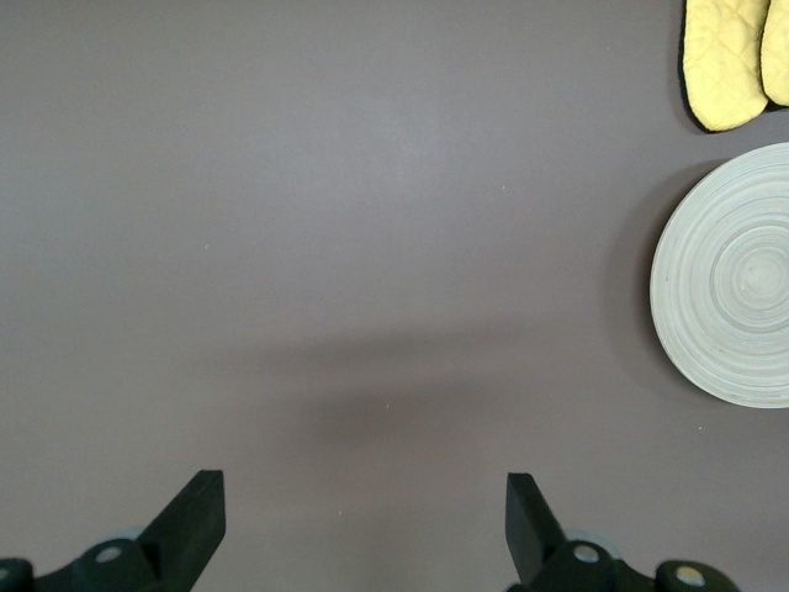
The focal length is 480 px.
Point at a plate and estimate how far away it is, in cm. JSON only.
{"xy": [719, 284], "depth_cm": 54.1}
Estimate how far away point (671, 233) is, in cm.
51.9
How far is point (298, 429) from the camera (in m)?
0.575
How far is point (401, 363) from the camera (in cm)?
56.7
